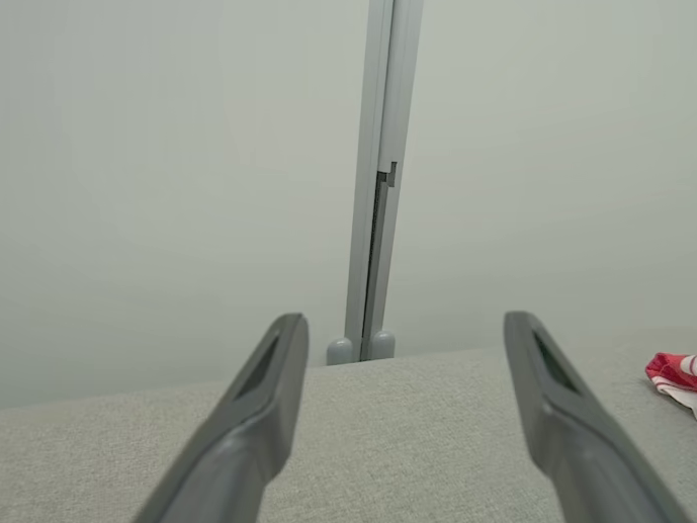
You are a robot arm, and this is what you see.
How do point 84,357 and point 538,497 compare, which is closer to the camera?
point 538,497

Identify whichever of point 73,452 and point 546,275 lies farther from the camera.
point 546,275

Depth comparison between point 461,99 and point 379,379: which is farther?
point 461,99

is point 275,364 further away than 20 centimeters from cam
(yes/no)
No.

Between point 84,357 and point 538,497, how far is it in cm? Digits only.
56.6

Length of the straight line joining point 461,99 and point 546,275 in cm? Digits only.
34.9

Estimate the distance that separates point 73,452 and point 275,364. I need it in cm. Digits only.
30.6

